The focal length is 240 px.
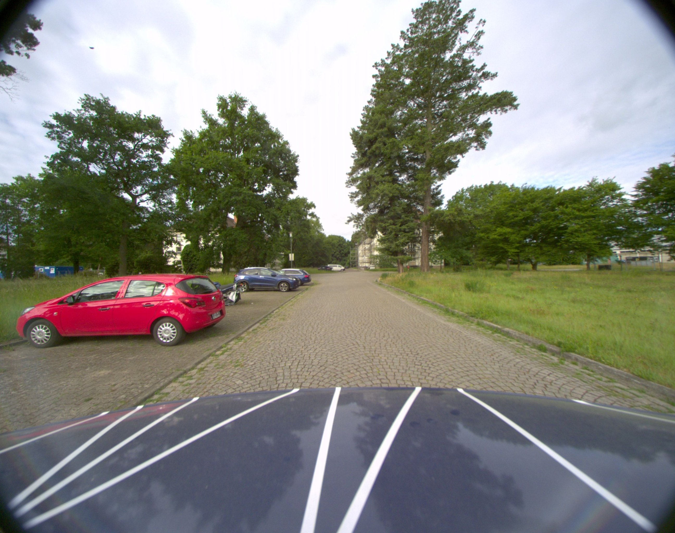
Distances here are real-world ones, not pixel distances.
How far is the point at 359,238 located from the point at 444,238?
32.4ft

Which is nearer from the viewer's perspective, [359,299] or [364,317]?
[364,317]

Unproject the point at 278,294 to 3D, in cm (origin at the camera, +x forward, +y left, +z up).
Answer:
(1437, 365, -156)

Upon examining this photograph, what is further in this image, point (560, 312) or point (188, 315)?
point (560, 312)

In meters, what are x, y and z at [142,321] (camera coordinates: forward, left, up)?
(4.75, 3.94, -1.05)

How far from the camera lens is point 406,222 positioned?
2663 cm

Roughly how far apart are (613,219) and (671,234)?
8173 mm

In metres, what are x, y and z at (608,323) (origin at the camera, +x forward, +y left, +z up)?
(5.66, -6.44, -1.29)

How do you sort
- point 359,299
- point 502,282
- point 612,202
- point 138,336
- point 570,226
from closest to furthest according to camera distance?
point 138,336 → point 359,299 → point 502,282 → point 612,202 → point 570,226

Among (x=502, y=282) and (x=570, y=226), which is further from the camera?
(x=570, y=226)

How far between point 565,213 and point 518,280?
52.8ft

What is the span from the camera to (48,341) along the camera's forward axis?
474 cm

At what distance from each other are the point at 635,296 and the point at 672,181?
19.3m

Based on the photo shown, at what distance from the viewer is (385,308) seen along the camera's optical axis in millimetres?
9176

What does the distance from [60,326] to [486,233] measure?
122 feet

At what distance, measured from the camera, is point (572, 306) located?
25.9 feet

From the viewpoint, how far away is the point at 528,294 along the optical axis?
10699 millimetres

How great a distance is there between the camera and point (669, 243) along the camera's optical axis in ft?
57.0

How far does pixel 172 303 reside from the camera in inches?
193

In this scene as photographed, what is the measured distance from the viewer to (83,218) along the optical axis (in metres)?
23.4

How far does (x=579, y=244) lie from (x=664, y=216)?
10633 millimetres

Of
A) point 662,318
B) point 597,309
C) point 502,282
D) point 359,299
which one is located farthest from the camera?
point 502,282

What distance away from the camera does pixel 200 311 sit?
5205 millimetres
